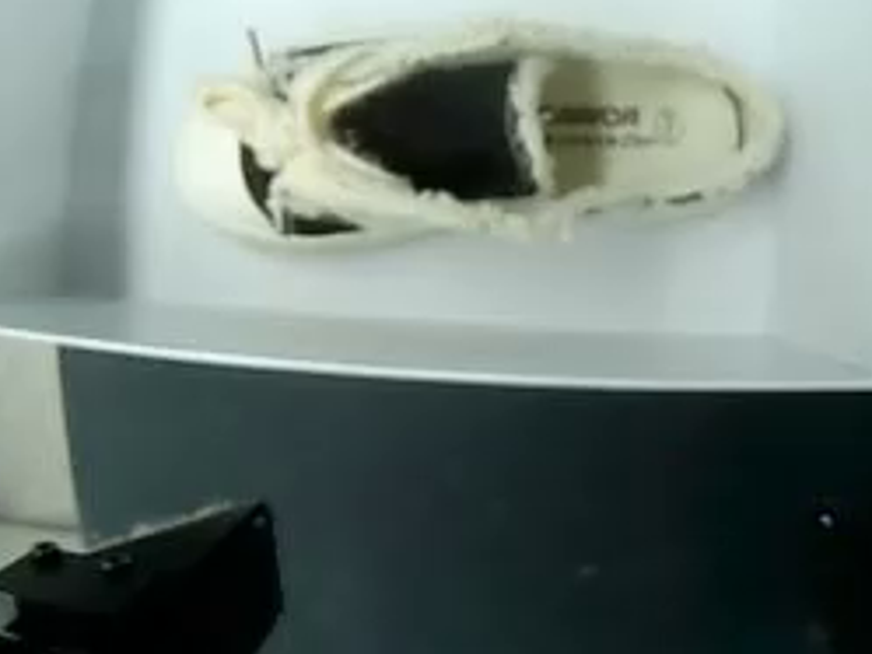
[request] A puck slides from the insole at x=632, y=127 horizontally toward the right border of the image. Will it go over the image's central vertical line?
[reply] No
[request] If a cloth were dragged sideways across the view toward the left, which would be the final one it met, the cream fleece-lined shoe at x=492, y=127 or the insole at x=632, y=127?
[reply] The cream fleece-lined shoe
